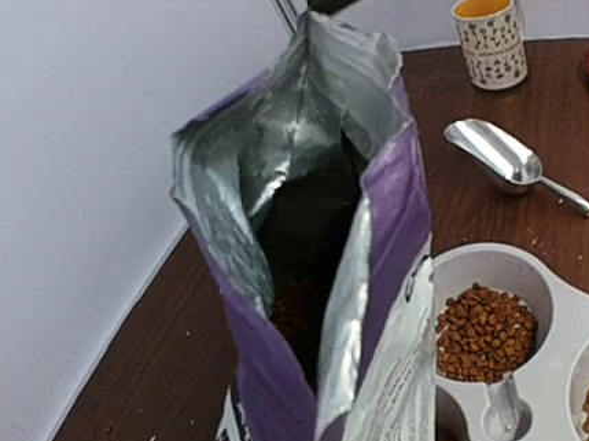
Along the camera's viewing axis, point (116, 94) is 63.0 cm out.
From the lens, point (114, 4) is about 61.2 cm away.
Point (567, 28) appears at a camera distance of 65.0 cm.
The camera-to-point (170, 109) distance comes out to 70.8 cm.
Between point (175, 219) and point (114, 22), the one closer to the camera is point (114, 22).
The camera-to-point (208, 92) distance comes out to 76.4 cm.
